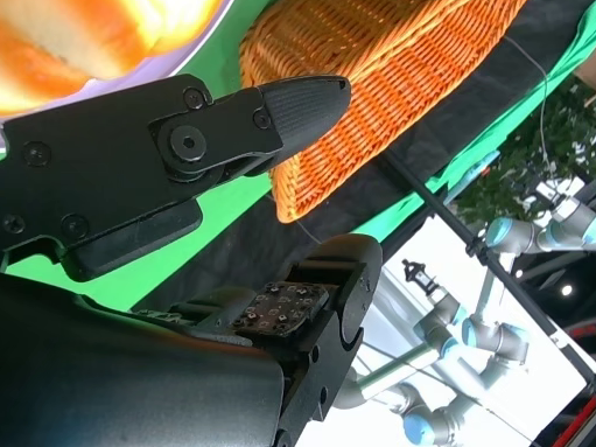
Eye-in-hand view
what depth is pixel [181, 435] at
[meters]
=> About 0.062 m.
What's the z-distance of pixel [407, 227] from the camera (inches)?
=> It's 51.5 in away.
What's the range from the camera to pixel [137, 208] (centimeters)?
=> Maybe 7.6 cm.
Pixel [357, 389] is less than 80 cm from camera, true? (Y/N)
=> N
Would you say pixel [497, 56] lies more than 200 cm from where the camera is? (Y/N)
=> N
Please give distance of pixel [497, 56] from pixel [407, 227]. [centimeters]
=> Around 48.7 cm, point to point.
